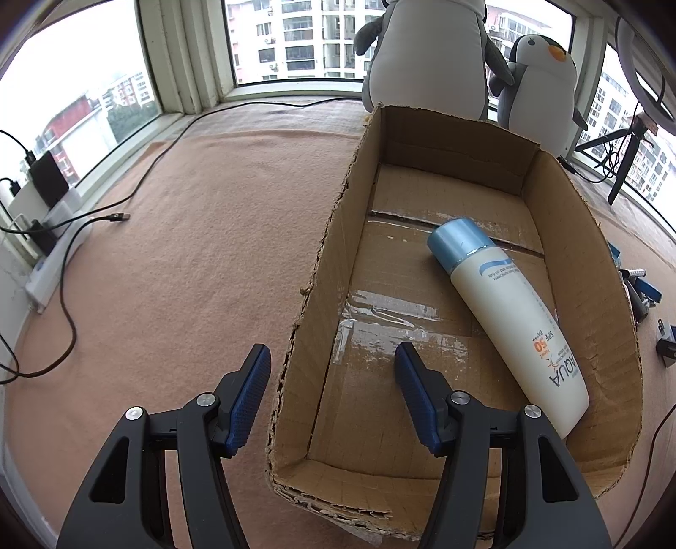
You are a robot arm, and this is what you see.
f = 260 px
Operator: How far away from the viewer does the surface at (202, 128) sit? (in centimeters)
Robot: Close to 32.0 centimeters.
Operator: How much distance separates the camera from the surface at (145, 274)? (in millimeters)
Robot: 171 millimeters, roughly.
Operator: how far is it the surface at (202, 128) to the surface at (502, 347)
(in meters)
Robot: It comes to 0.465 meters.
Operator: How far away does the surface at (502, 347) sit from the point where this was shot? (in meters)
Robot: Looks like 0.115 meters.
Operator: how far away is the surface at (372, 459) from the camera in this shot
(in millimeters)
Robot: Somewhere near 104 millimeters.
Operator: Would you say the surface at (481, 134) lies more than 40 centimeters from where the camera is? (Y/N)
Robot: N
